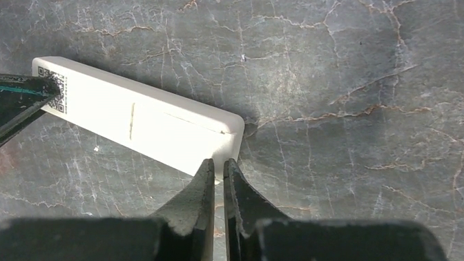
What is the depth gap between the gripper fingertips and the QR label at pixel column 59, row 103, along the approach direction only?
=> 2 in.
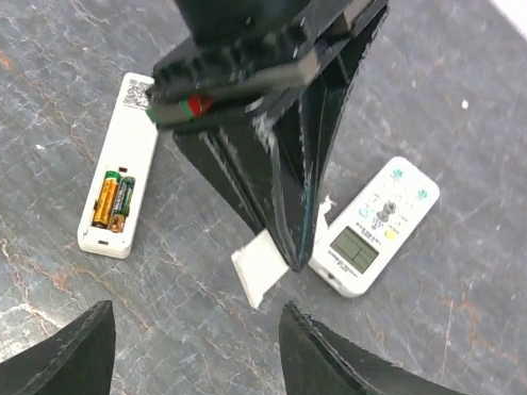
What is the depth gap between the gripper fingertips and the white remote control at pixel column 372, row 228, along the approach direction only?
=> 6 in.
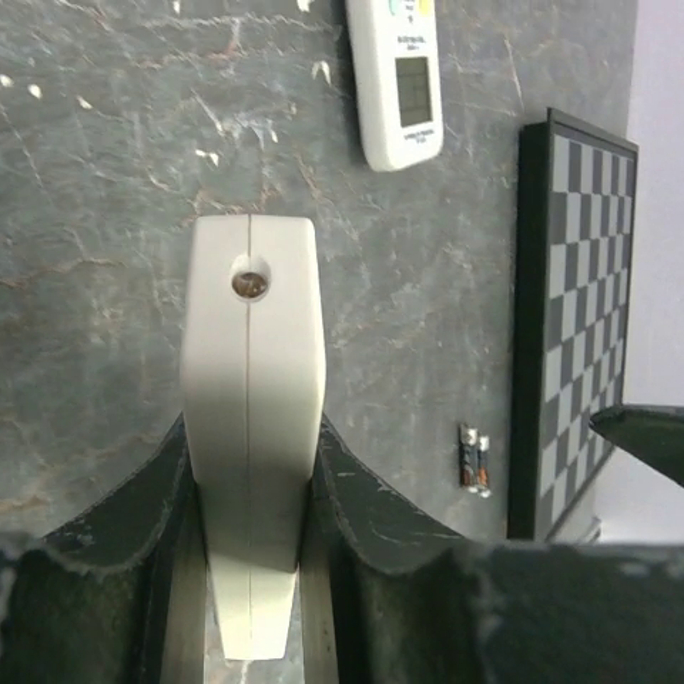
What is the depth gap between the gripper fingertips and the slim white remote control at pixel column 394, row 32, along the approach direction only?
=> 6 in.
